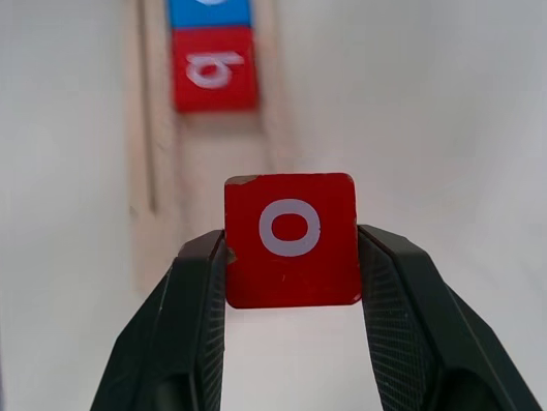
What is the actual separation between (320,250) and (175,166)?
86mm

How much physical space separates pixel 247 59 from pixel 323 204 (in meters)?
0.087

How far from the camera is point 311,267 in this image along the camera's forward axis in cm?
9.6

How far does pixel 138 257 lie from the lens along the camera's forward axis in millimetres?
156

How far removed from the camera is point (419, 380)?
0.205ft

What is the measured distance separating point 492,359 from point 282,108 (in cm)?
12.6

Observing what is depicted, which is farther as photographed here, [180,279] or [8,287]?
[8,287]

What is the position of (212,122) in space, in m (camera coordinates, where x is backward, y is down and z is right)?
(-0.164, -0.033, -0.025)

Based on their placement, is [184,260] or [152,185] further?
[152,185]

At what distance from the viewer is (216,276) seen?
0.080 m

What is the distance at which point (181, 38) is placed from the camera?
15.9cm

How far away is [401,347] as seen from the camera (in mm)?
69

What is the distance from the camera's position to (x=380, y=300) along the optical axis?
8.2 centimetres

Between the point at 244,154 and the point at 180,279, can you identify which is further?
the point at 244,154

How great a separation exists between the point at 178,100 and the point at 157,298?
0.106 metres

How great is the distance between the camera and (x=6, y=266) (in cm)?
15.8

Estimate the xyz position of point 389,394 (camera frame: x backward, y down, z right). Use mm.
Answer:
(-76, 36, 22)

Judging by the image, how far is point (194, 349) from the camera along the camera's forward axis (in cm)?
6.0

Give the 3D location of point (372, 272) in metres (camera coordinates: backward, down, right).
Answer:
(-0.087, 0.014, 0.021)

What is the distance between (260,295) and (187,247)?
21 mm
